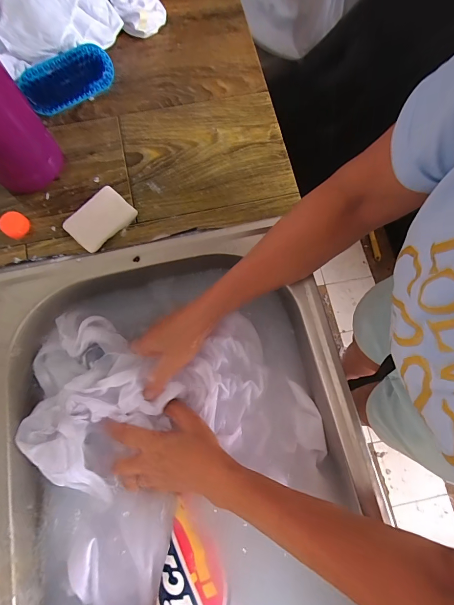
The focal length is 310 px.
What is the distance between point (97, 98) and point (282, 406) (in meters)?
0.500

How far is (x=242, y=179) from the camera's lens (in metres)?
0.426

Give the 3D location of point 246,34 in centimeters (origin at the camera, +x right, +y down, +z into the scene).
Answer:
(3.0, -42.2, 49.3)

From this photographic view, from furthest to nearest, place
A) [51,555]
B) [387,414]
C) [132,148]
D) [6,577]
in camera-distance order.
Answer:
1. [387,414]
2. [132,148]
3. [51,555]
4. [6,577]

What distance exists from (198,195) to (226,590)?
1.530 ft

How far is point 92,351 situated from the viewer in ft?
1.298

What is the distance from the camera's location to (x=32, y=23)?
1.383ft

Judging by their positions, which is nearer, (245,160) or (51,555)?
(51,555)

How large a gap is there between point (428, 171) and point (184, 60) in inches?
16.62

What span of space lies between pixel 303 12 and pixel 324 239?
913 millimetres

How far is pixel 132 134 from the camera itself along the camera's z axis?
0.438 metres

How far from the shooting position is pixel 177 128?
17.43 inches

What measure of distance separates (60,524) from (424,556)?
14.07 inches

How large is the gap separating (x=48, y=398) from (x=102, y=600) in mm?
224

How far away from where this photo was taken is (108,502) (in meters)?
0.356

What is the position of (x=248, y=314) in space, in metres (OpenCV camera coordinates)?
(0.029, 0.017, 0.415)

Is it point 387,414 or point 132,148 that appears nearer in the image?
point 132,148

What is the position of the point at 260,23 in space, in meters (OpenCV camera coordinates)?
(0.090, -0.765, 0.859)

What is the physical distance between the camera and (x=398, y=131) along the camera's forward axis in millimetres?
243

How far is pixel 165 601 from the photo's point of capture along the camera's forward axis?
324mm

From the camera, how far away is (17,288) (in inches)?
14.83

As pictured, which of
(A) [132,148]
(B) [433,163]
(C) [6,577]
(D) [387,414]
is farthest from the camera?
(D) [387,414]

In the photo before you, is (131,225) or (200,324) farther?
(131,225)
